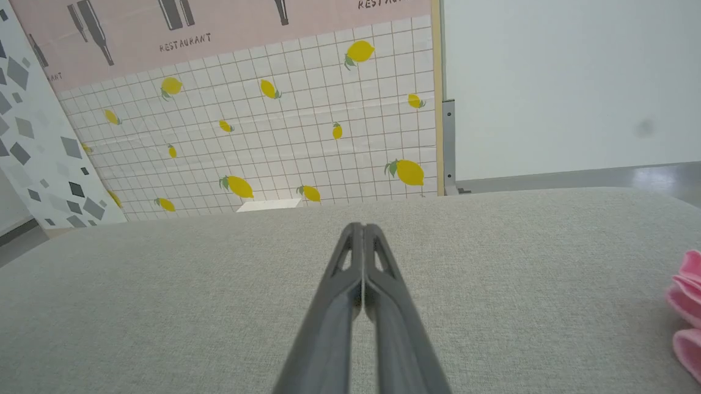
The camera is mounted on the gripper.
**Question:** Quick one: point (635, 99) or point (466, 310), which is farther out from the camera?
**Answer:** Point (635, 99)

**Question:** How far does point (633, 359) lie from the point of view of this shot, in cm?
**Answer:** 19.0 centimetres

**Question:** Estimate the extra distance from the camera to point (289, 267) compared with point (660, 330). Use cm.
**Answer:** 12.6 centimetres

